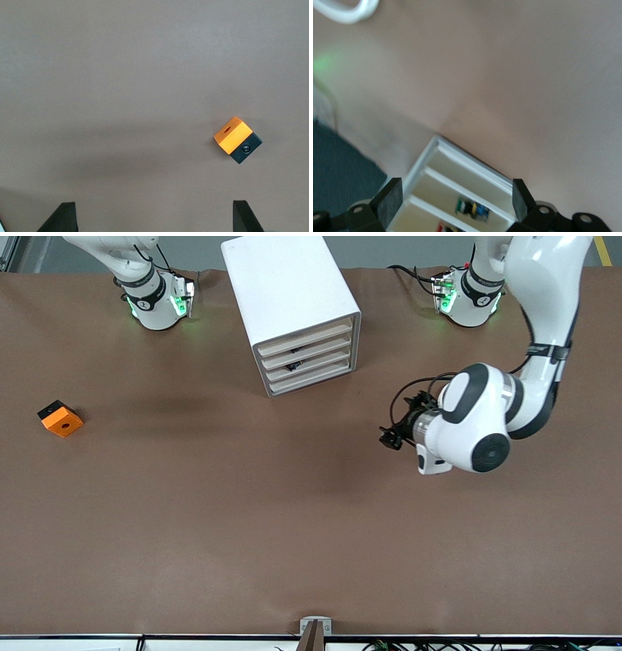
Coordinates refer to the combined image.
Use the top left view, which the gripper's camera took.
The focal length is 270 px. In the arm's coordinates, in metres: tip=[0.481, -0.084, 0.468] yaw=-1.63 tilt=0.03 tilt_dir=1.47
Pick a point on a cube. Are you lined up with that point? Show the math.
Cube: pixel (237, 139)
Spot straight below the gripper: (171, 109)
Gap right in the image: about 0.138 m
Gap up in the image: about -0.055 m
Image right, in the arm's axes = (cos(yaw), sin(yaw)) = (cos(-1.63), sin(-1.63)) = (-0.059, -0.998)
Image up, in the arm's axes = (-sin(yaw), cos(yaw)) = (0.998, -0.059)
Move = gap right * image right + gap up * image up = 0.138 * (-0.059, -0.998) + (-0.055) * (0.998, -0.059) = (-0.063, -0.134) m
New position = tip + move = (0.481, -0.084) + (-0.063, -0.134) = (0.418, -0.218) m
Distance to move = sqrt((-0.063)^2 + (-0.134)^2) = 0.148 m
Lined up (within 0.02 m)? 0.148 >= 0.02, so no
